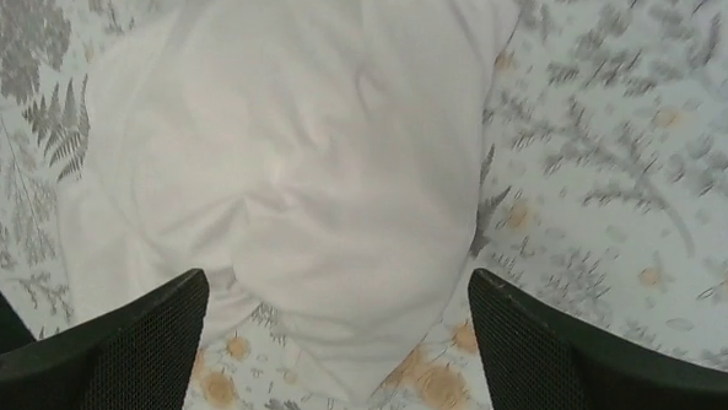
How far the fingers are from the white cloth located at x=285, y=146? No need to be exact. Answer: 7 inches
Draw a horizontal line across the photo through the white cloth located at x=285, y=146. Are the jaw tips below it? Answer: yes
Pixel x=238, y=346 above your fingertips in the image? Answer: no
